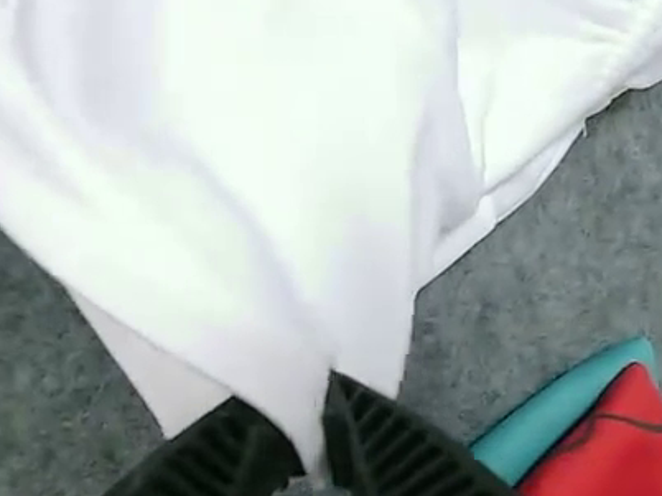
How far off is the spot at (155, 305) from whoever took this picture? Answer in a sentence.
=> The distance between the lens and the spot at (155, 305) is 0.140 meters.
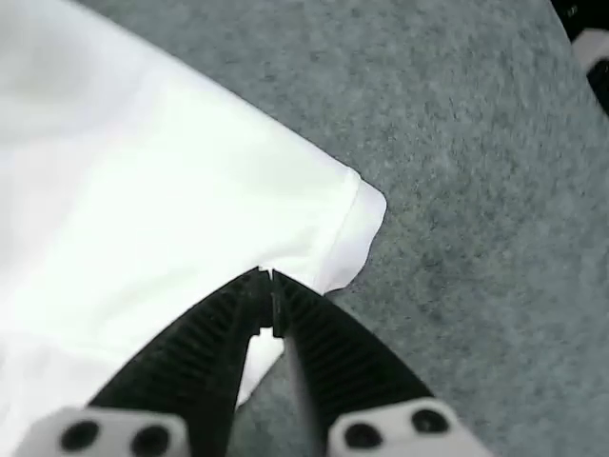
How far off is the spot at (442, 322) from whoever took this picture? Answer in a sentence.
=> The distance between the lens and the spot at (442, 322) is 0.253 meters.
